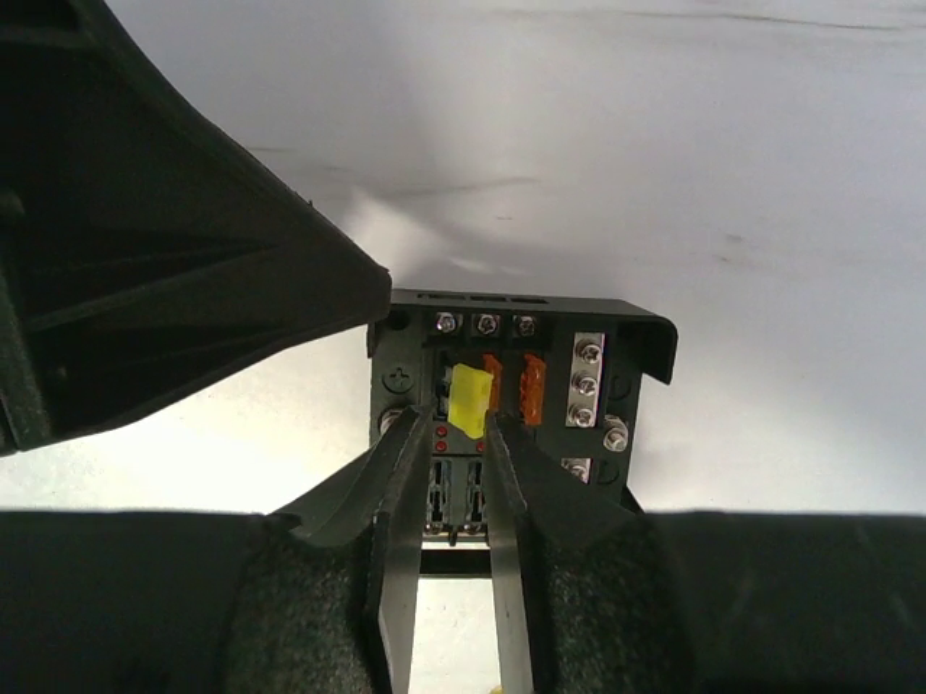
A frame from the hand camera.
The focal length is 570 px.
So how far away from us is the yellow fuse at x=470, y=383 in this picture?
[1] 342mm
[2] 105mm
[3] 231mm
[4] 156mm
4
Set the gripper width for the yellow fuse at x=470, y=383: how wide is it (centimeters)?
1.2cm
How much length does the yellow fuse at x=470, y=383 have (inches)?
0.7in
